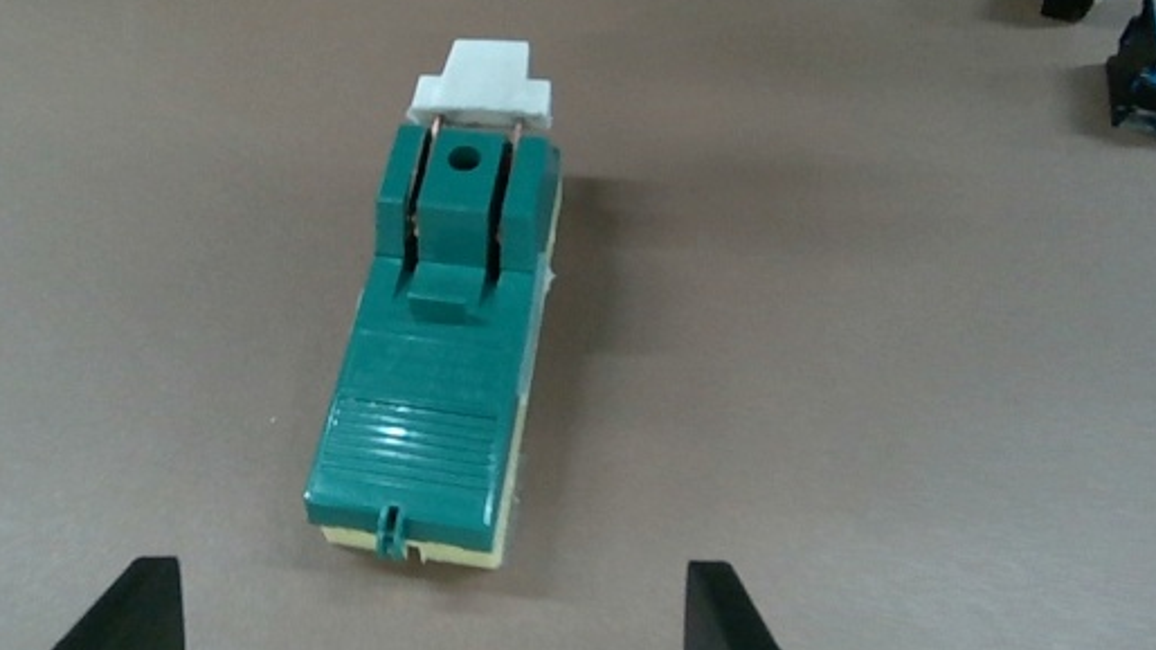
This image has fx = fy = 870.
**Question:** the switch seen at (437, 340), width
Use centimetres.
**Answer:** Approximately 4.7 cm.

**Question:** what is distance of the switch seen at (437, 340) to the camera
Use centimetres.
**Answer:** I'd estimate 21.6 cm.

